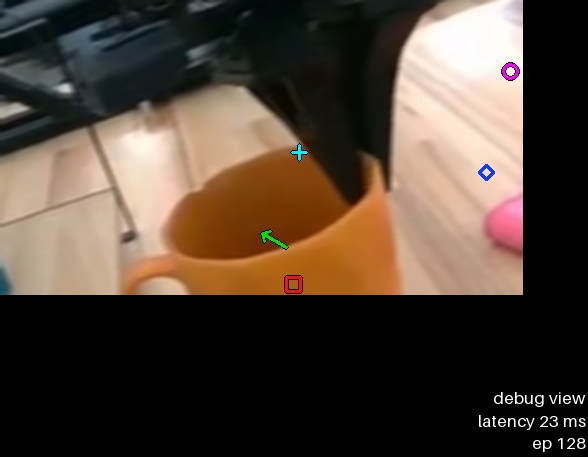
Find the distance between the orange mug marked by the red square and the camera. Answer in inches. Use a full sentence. From the viewpoint of this photo, the orange mug marked by the red square is 9 inches away.
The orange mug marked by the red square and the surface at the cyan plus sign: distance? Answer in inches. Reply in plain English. Straight-line distance, the orange mug marked by the red square to the surface at the cyan plus sign: 3 inches.
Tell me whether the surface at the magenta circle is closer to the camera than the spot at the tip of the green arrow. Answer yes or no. No
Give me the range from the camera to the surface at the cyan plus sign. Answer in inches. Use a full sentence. The image puts the surface at the cyan plus sign at a depth of 11 inches.
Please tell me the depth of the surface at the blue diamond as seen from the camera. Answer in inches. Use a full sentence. By my estimate, the surface at the blue diamond is 18 inches from the camera.
